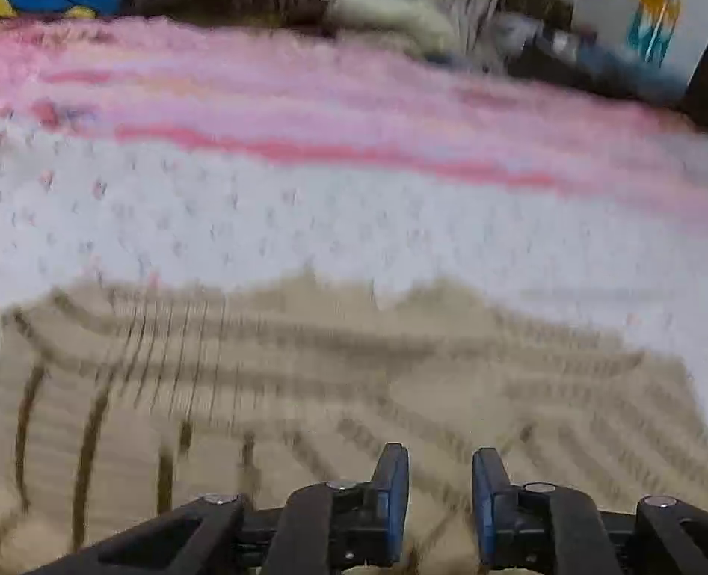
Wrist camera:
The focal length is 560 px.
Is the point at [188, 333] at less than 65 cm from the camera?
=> Yep
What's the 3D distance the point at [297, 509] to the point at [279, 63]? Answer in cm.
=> Approximately 83.2 cm.
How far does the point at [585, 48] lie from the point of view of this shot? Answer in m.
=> Depth: 1.458 m.
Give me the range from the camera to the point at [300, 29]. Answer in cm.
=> I'd say 151.4 cm.
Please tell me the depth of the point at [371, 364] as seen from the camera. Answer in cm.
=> It's about 28.6 cm away.
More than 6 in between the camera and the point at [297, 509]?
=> Nope
